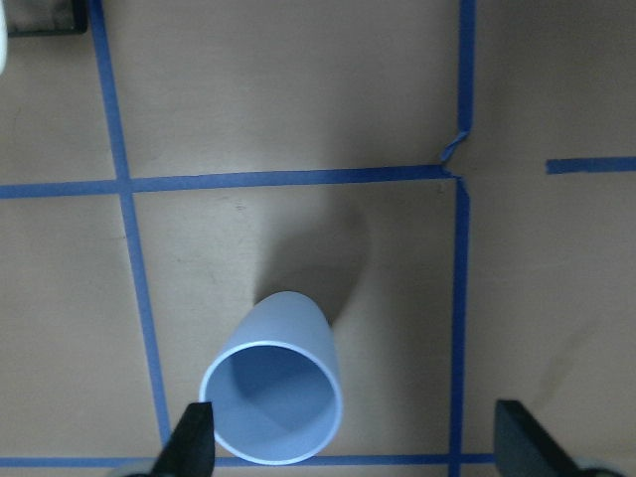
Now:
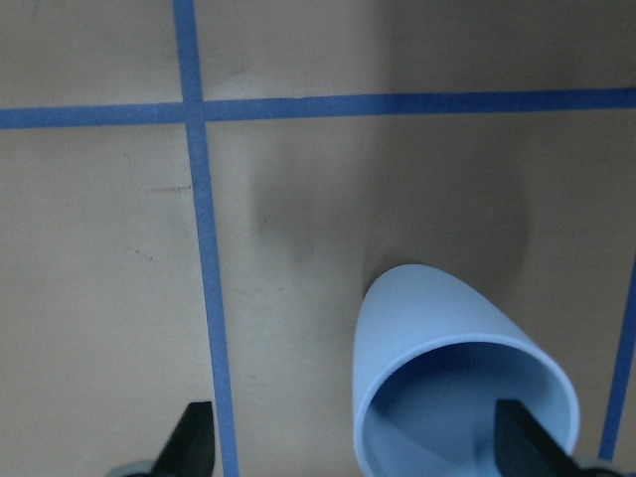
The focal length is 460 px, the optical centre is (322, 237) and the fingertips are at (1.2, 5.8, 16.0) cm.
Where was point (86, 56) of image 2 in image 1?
[50, 149]
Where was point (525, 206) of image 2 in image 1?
[368, 248]
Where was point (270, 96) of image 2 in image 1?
[176, 175]
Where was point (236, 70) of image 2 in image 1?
[150, 157]
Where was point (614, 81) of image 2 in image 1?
[418, 160]
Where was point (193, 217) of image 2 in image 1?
[127, 258]
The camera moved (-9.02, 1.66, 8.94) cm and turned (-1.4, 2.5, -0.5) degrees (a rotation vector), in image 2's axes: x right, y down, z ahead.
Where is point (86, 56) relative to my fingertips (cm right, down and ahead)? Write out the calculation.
Match in image 1: (50, 149)
Lens distortion: small
Corrected for the turn = (50, 149) rotated by (1.4, -2.5, 0.5) degrees = (22, 132)
Shift in y = 132 - 56 = 76 px
Pixels from centre = 132 - 237 = -105 px
Depth = (focal length · move down - pixels from centre · move ahead) / shift = (460 · 1.66 - (-105) · 8.94) / 76 = (763.6 - (-938.7)) / 76 = 1702.3 / 76 = 22.4 cm
Right of the camera = (x - centre x) · depth / focal length = (86 - 322) · 22.4 / 460 = -11.5 cm
Down from the camera = (y - centre y) · depth / focal length = (56 - 237) · 22.4 / 460 = -8.8 cm
From the fingertips = (right, down, depth) - fingertips = (-11.5, -8.8, 22.4) - (1.2, 5.8, 16.0) = (-12.7, -14.6, 6.4) cm
Would closing now pinch that exact spot? no
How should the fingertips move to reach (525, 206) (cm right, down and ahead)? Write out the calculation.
Match in image 1: (368, 248)
Lens distortion: small
Corrected for the turn = (368, 248) rotated by (1.4, -2.5, 0.5) degrees = (348, 237)
Shift in x = 348 - 525 = -177 px
Pixels from centre = 348 - 322 = 26 px
Depth = (focal length · move right - pixels from centre · move ahead) / shift = (460 · (-9.02) - 26 · 8.94) / (-177) = (-4149.2 - 232.44) / (-177) = -4381.64 / (-177) = 24.8 cm
Right of the camera = (x - centre x) · depth / focal length = (525 - 322) · 24.8 / 460 = 10.9 cm
Down from the camera = (y - centre y) · depth / focal length = (206 - 237) · 24.8 / 460 = -1.7 cm
From the fingertips = (right, down, depth) - fingertips = (10.9, -1.7, 24.8) - (1.2, 5.8, 16.0) = (9.7, -7.5, 8.8) cm
Would closing now pinch that exact spot? no
